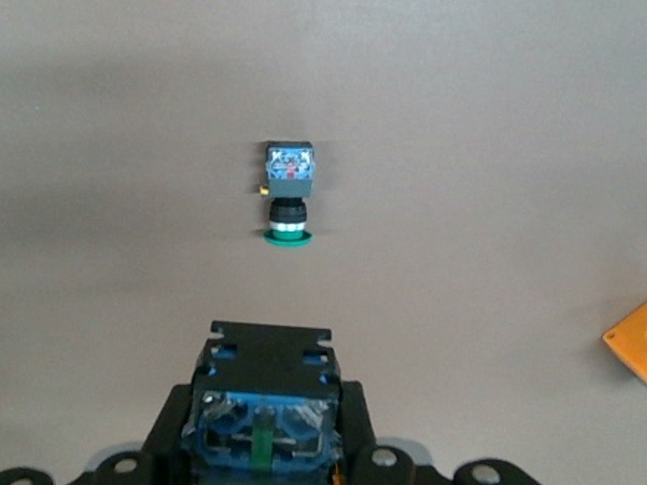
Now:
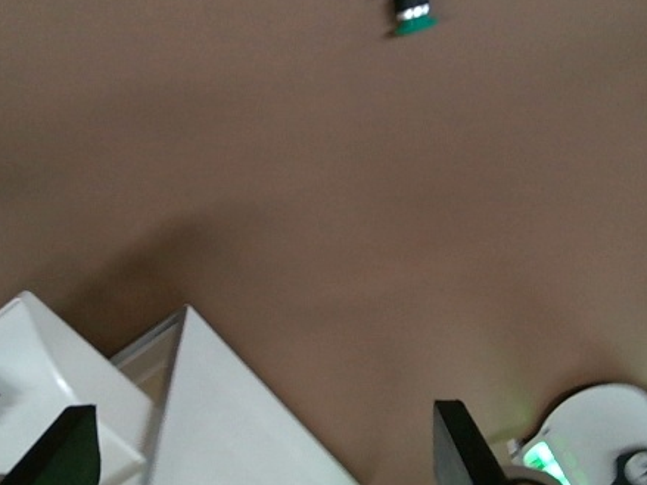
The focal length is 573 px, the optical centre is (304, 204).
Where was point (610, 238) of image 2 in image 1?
hidden
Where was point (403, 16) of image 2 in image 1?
[275, 226]
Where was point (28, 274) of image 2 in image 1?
out of view
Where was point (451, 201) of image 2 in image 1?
hidden
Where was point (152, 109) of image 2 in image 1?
out of view
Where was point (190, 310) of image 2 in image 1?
out of view
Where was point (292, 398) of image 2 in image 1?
out of view
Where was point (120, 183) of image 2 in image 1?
out of view
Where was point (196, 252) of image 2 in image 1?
out of view
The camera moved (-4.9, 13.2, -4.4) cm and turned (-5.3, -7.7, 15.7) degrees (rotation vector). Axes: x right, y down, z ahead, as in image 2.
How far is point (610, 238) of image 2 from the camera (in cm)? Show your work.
Match in image 1: hidden, so can't triangulate
Depth by eye ≈ 59.9 cm
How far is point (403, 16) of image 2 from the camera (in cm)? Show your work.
Match in image 1: (275, 226)
Lens distortion: small
Corrected for the turn = (275, 226) rotated by (5.3, 7.7, -15.7) degrees = (351, 170)
Disparity in y = 170 − 16 = 154 px
Pixels from centre = 170 − 204 = -34 px
Depth = (focal length × move down − pixels from centre × move ahead) / disparity = (573 × 13.2 − (-34) × (-4.4)) / 154 = (7563.6 − 149.6) / 154 = 7414 / 154 = 48.1 cm
